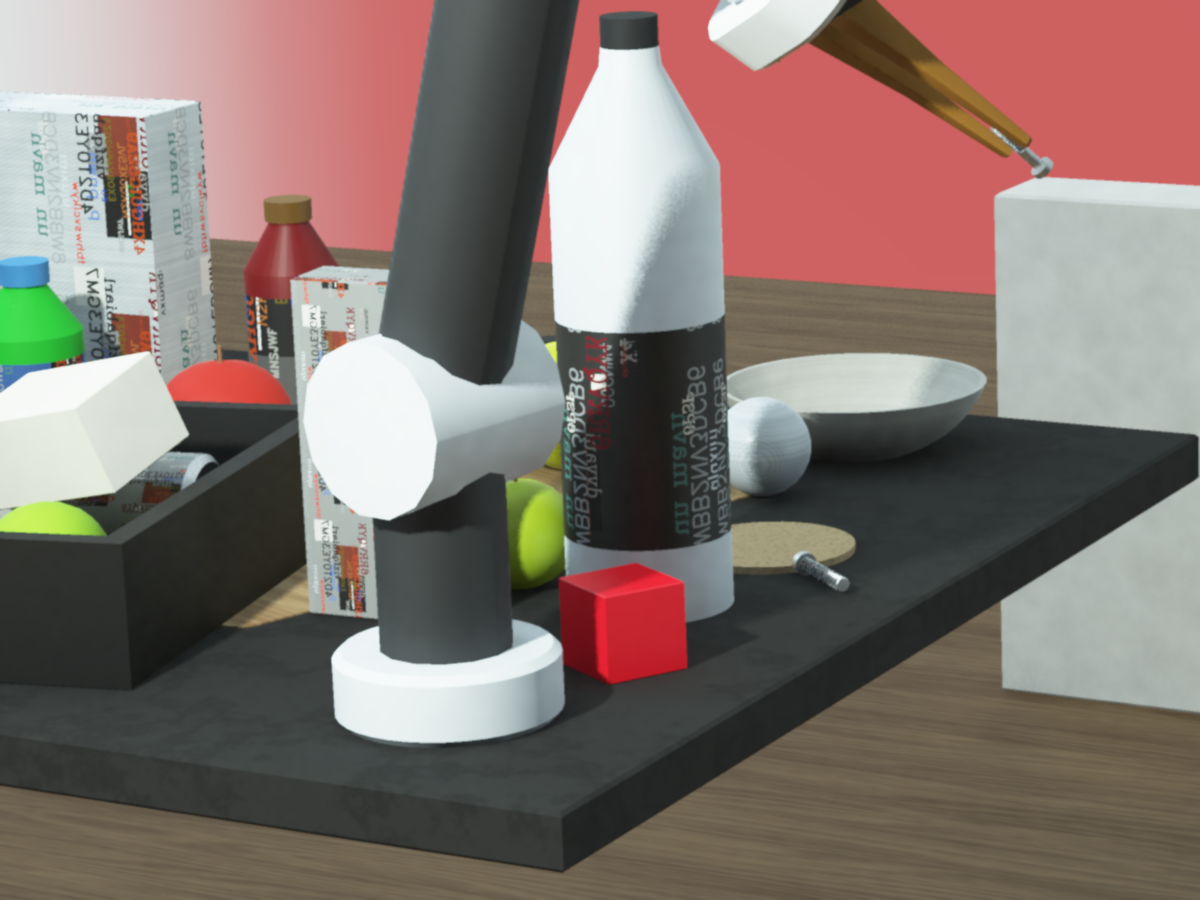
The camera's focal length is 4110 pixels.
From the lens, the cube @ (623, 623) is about 2.0 m away.
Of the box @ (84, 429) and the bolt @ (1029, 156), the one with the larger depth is the box.
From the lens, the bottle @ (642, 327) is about 2.1 m away.
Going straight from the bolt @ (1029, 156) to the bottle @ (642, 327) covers 0.4 m.
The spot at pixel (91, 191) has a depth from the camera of 2.5 m.
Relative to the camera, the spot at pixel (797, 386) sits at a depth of 2.5 m.
